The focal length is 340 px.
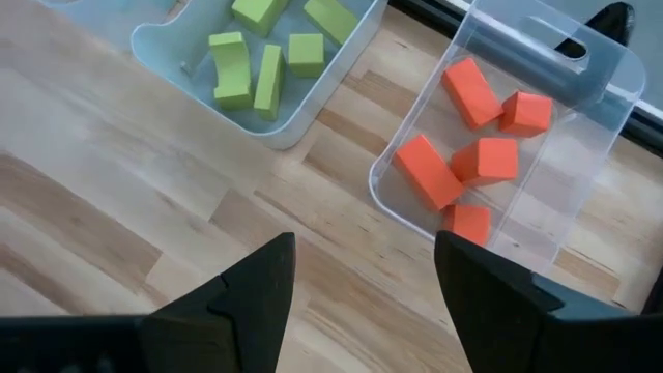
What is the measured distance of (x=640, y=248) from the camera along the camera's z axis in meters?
0.310

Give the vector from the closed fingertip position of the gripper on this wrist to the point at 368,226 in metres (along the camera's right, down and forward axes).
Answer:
(0.017, 0.018, 0.203)

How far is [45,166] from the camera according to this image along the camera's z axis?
0.313 meters

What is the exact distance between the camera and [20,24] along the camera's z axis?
0.331 metres

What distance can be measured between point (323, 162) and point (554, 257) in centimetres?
23.4

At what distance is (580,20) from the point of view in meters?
0.320

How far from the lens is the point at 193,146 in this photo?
31.8 cm

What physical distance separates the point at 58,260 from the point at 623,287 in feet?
1.699

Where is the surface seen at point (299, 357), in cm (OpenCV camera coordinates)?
(-3.4, 15.0, 29.4)

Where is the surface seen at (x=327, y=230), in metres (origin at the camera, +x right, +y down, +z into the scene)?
(-0.009, 0.040, 0.310)

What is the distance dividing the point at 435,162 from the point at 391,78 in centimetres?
10.3

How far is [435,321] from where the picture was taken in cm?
30.1

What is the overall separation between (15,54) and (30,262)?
20.4 cm

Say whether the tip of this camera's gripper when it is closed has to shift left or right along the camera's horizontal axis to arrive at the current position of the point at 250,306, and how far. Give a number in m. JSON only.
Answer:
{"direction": "left", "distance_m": 0.028}

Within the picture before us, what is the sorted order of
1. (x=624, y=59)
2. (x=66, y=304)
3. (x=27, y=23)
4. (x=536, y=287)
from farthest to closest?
(x=27, y=23) > (x=66, y=304) > (x=624, y=59) > (x=536, y=287)

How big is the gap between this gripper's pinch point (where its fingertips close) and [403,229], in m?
0.210

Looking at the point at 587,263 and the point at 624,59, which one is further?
the point at 587,263

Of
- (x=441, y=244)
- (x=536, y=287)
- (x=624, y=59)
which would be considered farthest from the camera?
(x=624, y=59)

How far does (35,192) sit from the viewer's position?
1.015ft

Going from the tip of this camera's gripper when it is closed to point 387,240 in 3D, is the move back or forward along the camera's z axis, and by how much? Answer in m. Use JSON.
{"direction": "forward", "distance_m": 0.201}

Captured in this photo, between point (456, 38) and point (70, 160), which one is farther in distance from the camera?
point (70, 160)

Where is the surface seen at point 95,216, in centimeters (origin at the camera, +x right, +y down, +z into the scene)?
(-22.5, 2.6, 30.7)

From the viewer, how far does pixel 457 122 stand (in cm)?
32.1

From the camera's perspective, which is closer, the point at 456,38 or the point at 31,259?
the point at 456,38

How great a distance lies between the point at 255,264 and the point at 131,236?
28.4 cm

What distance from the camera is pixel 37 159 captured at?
0.314m

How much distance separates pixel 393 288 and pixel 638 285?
227 millimetres
